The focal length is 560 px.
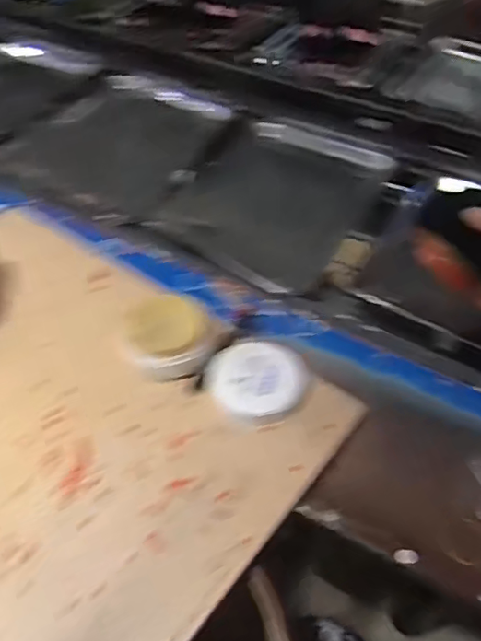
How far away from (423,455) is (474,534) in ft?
0.304

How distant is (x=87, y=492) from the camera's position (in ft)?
1.813

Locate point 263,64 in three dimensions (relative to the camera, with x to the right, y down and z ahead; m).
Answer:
(0.054, -0.574, 1.342)

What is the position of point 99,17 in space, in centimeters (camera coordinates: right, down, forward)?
(-33.6, -71.4, 143.7)

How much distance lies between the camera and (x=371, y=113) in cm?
116.3

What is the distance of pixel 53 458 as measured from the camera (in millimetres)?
572

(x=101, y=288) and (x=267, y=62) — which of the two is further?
(x=267, y=62)

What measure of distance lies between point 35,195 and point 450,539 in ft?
2.483

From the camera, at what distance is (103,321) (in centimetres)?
78.1

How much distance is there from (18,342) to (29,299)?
120 mm

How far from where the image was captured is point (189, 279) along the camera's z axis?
0.770 meters

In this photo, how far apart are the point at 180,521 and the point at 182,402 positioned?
0.431 ft

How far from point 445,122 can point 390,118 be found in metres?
0.135

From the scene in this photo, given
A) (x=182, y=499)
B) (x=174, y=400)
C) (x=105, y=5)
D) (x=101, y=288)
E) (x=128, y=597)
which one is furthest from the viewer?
(x=105, y=5)

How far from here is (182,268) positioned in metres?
0.793

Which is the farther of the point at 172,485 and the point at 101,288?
the point at 101,288

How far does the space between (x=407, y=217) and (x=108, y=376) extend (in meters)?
0.477

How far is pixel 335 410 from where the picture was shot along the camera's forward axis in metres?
0.600

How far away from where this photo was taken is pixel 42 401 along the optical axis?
62.1 cm

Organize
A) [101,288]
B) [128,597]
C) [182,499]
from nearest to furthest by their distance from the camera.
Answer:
[128,597], [182,499], [101,288]

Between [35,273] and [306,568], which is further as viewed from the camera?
[306,568]

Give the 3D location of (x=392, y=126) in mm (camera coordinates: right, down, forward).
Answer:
(295, -371, 1129)

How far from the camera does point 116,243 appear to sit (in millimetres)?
836
